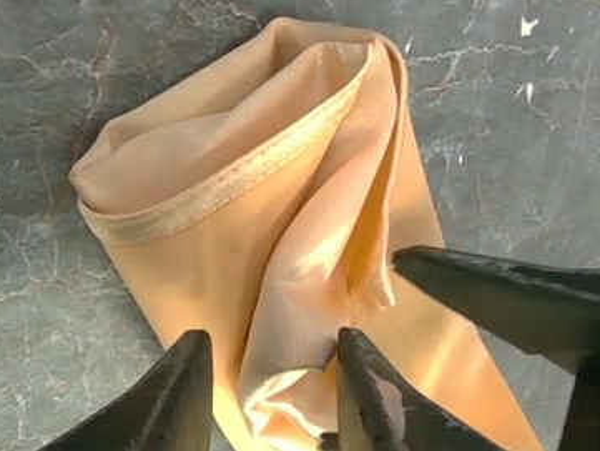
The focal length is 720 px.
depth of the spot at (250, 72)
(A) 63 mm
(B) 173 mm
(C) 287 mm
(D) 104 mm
B
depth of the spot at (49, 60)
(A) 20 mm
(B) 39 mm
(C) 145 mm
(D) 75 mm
C
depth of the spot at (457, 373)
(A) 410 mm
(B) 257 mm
B
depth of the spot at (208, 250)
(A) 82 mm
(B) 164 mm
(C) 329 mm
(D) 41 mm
B
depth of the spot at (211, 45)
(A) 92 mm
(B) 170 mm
B
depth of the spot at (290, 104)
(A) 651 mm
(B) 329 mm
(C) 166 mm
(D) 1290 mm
C
